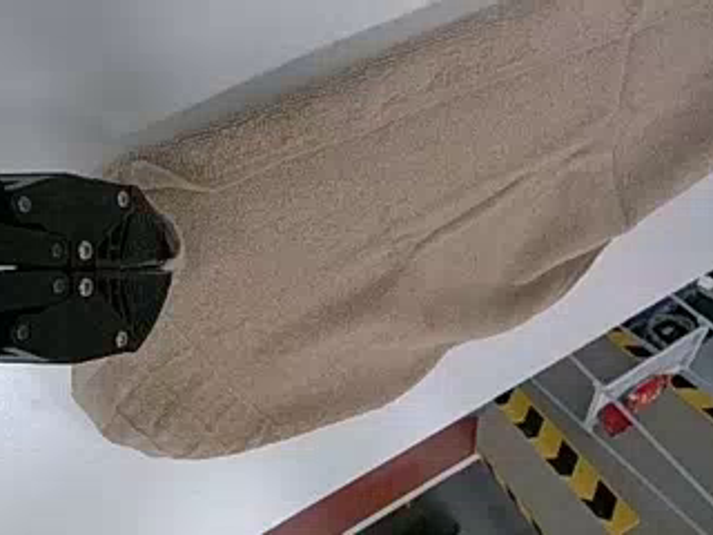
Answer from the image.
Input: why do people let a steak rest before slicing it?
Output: resting helps the meat hold on to its juices when it's cut.
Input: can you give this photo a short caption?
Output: robot gripper at the edge of a cloth
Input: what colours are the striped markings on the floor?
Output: yellow and black
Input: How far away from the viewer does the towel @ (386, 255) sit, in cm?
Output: The camera is 32.9 cm from the towel @ (386, 255).
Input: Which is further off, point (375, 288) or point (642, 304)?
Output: Point (642, 304) is farther.
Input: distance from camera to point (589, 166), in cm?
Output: Estimated at 37.8 cm.
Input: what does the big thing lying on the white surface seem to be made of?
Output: it looks like soft fabric, maybe terry cloth.
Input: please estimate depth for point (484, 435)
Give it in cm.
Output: Looks like 262.5 cm.
